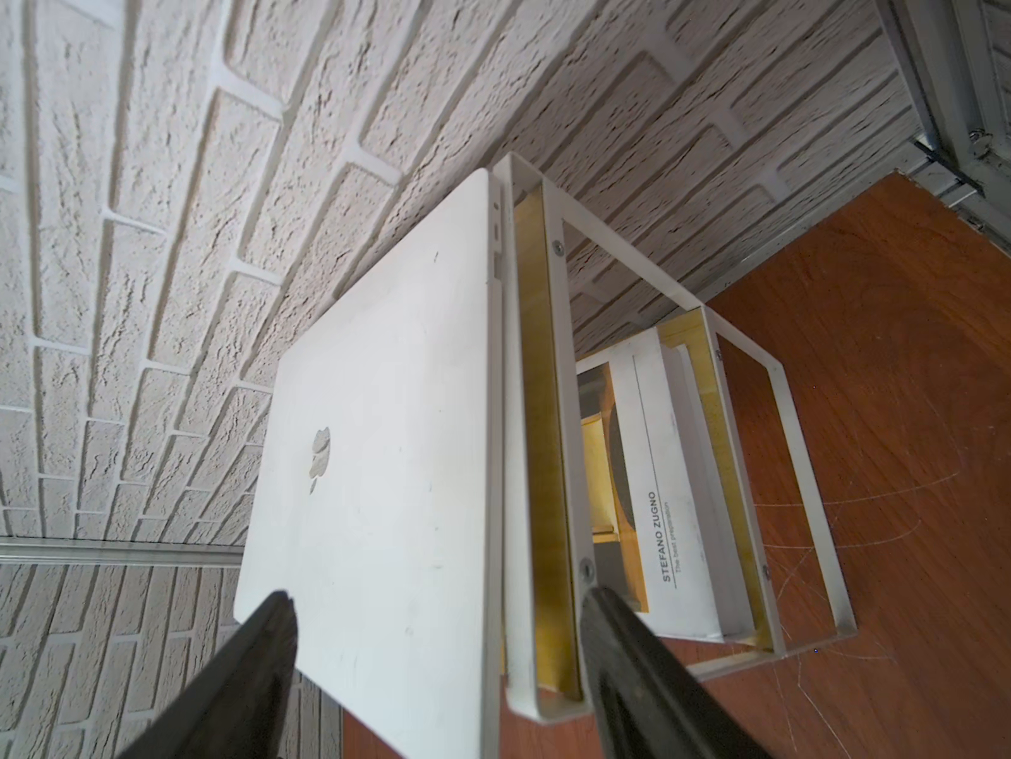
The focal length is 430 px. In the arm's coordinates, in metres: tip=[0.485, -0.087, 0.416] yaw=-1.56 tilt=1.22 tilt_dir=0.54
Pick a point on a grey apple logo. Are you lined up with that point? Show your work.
Grey apple logo: at (320, 457)
Going straight down, the gripper lands at: (906, 620)
Offset right in the image ≈ -0.173 m
Offset up in the image ≈ 0.083 m
Image right, in the arm's axes = (cos(yaw), sin(yaw)) = (cos(-1.56), sin(-1.56)) = (0.011, -1.000)
Image up, in the arm's axes = (-sin(yaw), cos(yaw)) = (1.000, 0.011)
Move = offset right * image right + offset up * image up = -0.173 * (0.011, -1.000) + 0.083 * (1.000, 0.011) = (0.081, 0.174) m
Target = tip + move = (0.485, -0.087) + (0.081, 0.174) = (0.566, 0.087) m
Distance to move = sqrt(0.081^2 + 0.174^2) = 0.192 m
Lined up (within 0.02 m)? 0.192 >= 0.02, so no
